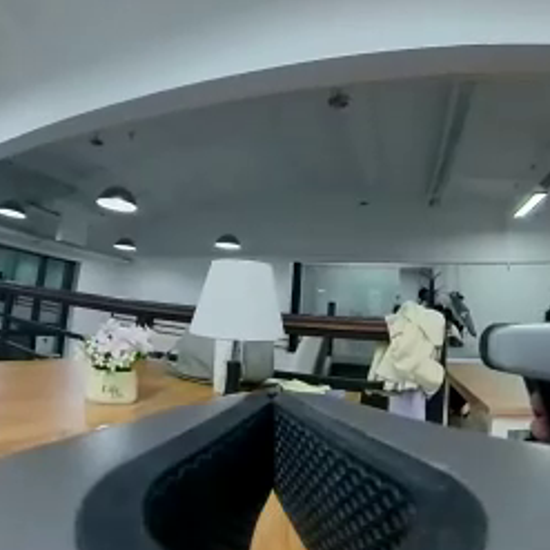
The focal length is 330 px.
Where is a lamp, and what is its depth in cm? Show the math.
Location: (234, 308)
Edge pixels: (193, 332), (278, 317)
Apparent size = √((278 - 193)² + (332 - 317)²) = 86 px
Physical size ≈ 18.2 cm
Distance = focal length × physical size / apparent size = 330 × 18.2 / 86 = 69.8 cm
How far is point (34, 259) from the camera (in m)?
5.263
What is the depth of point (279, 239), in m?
5.729
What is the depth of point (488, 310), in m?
5.028
